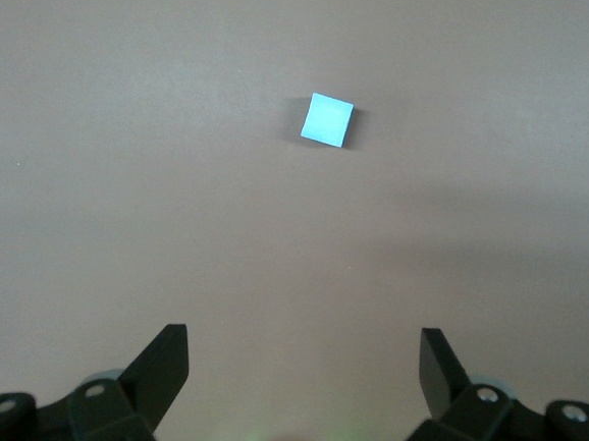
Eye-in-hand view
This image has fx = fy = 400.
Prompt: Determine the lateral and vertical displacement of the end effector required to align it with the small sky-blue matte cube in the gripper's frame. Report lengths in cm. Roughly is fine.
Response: right 1, then up 15

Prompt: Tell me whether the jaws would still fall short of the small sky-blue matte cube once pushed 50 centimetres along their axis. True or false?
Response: false

